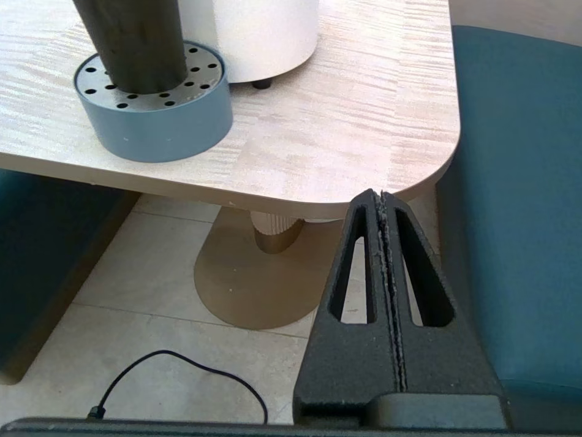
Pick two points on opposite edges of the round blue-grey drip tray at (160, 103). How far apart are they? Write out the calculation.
Physical span ~ 11.1 cm
Endpoints: (88, 114), (229, 94)
Span in the image = sqrt((229 - 88)**2 + (114 - 94)**2) = 142 px
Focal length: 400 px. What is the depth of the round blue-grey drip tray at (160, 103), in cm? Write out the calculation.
Distance from the camera = focal length * physical span / span in the image = 400 * 11.1 / 142 = 31.3 cm
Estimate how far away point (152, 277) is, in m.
1.090
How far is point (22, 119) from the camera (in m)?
0.359
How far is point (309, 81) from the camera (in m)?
0.433
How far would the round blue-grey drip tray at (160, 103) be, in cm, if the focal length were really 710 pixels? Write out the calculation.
Distance from the camera = focal length * physical span / span in the image = 710 * 11.1 / 142 = 55.5 cm
